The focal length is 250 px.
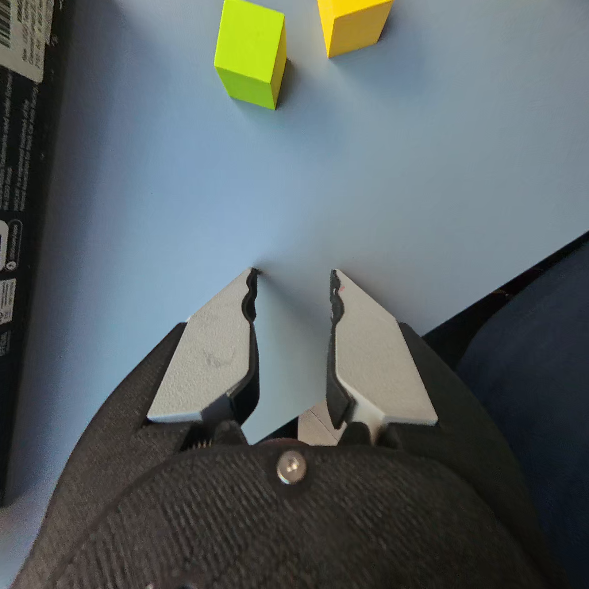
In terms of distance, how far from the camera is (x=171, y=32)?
0.412 feet

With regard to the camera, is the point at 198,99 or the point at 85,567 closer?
the point at 85,567

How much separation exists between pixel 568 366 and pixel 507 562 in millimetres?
126

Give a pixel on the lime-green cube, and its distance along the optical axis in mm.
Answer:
[252, 54], 106 mm

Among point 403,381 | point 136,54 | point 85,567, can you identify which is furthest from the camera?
point 136,54

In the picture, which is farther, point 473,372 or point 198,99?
point 473,372

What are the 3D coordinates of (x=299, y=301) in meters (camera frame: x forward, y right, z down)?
(0.159, 0.003, 0.005)

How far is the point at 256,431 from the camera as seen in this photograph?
0.183m

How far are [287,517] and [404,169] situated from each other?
0.521 ft

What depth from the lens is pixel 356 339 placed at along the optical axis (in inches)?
3.38

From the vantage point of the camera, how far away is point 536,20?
0.122 meters

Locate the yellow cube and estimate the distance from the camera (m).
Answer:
(353,25), 0.110 m

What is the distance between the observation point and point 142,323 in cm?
16.3

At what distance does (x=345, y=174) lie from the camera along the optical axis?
0.141 meters

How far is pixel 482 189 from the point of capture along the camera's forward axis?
0.141 m

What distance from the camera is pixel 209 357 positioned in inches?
3.11

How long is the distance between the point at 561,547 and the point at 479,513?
4.60 inches

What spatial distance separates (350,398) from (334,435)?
1.196 meters

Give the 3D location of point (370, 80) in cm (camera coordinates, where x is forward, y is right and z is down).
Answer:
(13.0, 4.0, -11.2)
